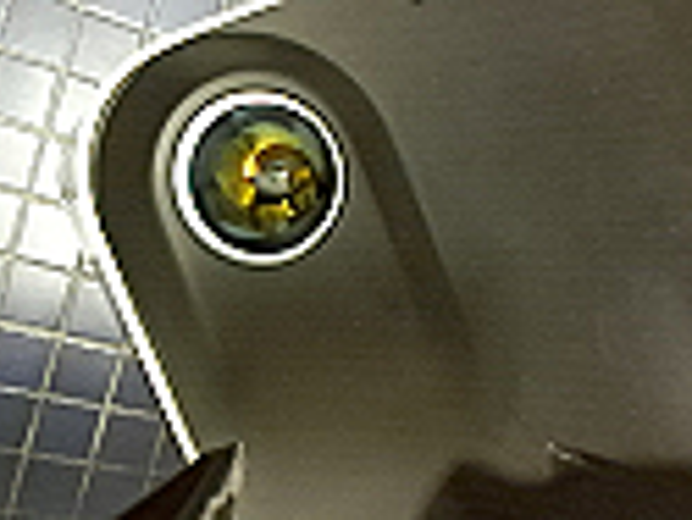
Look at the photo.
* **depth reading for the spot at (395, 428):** 0.181 meters
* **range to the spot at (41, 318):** 0.388 meters
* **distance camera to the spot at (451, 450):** 0.188 meters
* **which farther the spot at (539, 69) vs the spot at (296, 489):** the spot at (539, 69)
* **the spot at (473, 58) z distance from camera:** 0.194 meters
